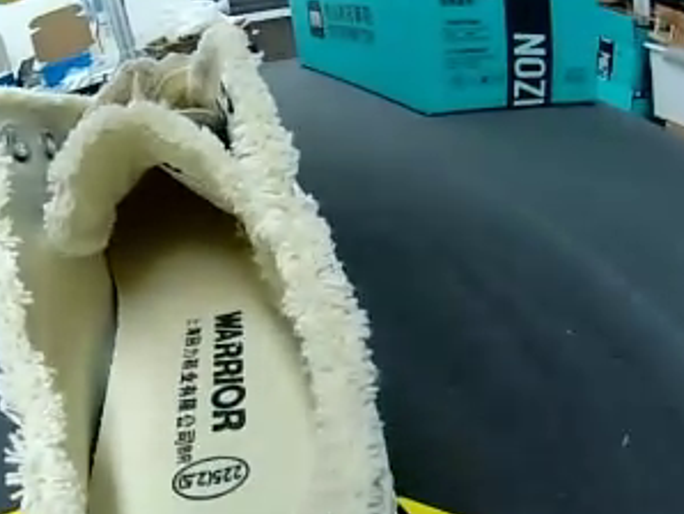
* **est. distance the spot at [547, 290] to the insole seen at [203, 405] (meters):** 0.147
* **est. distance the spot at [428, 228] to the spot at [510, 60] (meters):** 0.261
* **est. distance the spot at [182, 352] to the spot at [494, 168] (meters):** 0.243
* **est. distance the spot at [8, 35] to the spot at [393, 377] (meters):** 3.521
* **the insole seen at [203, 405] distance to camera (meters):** 0.102
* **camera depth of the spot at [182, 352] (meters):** 0.115
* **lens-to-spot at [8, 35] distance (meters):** 2.437
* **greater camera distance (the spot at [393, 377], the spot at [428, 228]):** spot at [428, 228]
